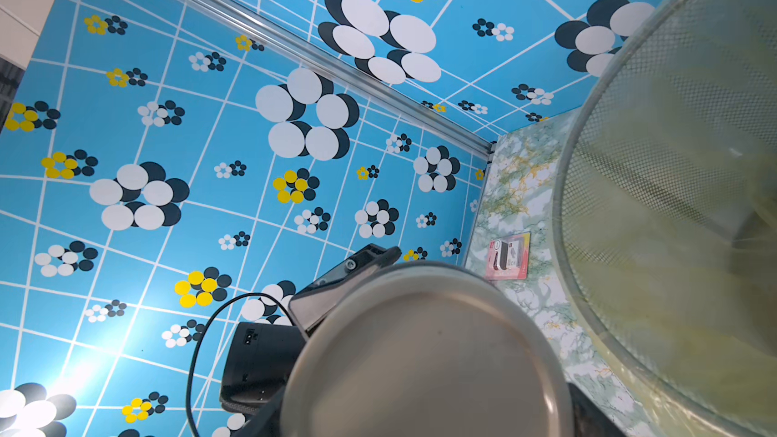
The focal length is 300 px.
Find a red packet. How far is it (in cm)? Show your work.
Position in the image: (507, 250)
Endpoints: (507, 236), (507, 279)
Size in the image = 279 - 236 = 43 px
Physical size ≈ 9.1 cm
Distance from the camera = focal length * physical size / size in the image = 300 * 9.1 / 43 = 63.5 cm
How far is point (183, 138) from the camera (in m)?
0.654
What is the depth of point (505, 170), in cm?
77.4
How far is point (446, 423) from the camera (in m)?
0.081
